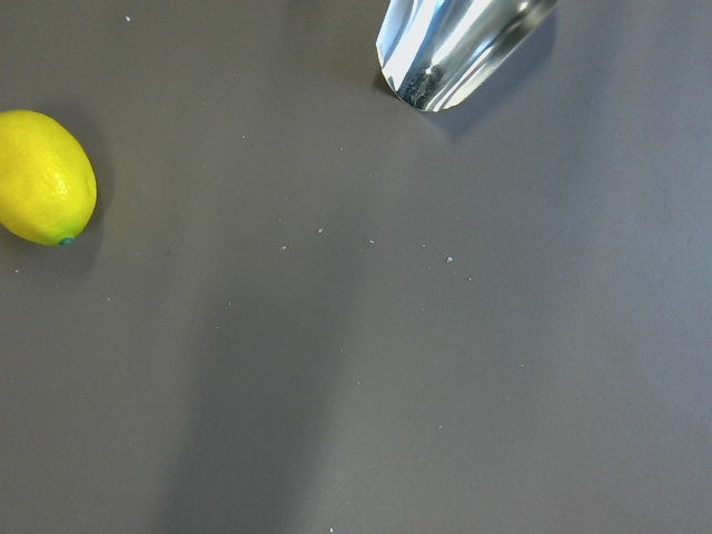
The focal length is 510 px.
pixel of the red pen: No red pen in view.
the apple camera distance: No apple in this image.
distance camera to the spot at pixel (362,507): 13.1 inches.
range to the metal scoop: 12.8 inches.
